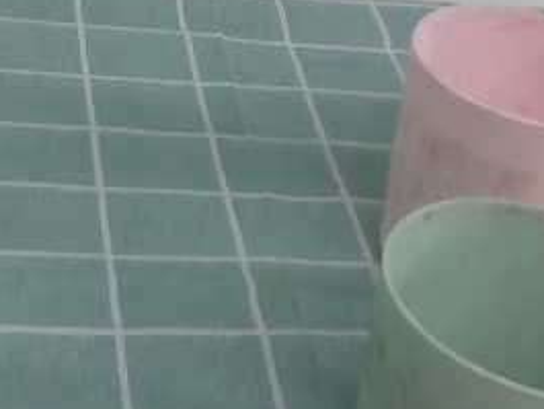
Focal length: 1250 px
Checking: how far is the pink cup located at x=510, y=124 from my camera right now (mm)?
411
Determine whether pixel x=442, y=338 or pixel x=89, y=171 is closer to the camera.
pixel x=442, y=338
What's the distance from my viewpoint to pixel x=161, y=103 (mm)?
547
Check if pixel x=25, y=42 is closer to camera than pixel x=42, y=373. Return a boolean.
False
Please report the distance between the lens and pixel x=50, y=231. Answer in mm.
457
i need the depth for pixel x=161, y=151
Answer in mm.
516
